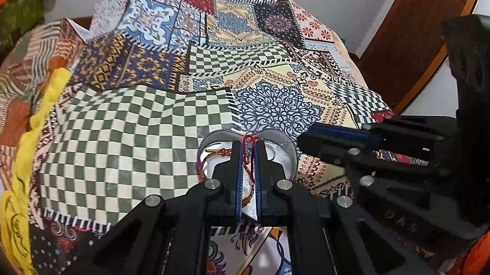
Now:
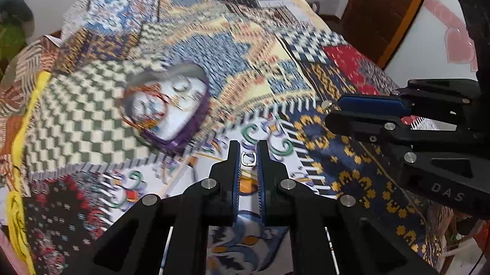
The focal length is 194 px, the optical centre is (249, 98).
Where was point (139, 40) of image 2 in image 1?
[188, 66]
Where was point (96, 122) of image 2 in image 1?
[151, 177]
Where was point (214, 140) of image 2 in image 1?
hidden
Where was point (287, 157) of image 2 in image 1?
hidden
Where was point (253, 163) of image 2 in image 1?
hidden
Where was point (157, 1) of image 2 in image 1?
[204, 19]
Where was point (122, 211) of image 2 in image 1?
out of view
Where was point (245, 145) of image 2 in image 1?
hidden
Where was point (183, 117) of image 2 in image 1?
hidden
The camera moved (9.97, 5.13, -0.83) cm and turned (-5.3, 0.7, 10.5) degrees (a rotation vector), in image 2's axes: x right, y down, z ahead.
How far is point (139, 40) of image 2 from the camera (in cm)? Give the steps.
Match in image 1: (188, 66)
Lens distortion: too large to triangulate
Depth by eye ≈ 34.3 cm
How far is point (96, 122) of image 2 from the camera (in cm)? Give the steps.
Match in image 1: (151, 177)
Lens distortion: too large to triangulate
Depth by eye ≈ 18.0 cm
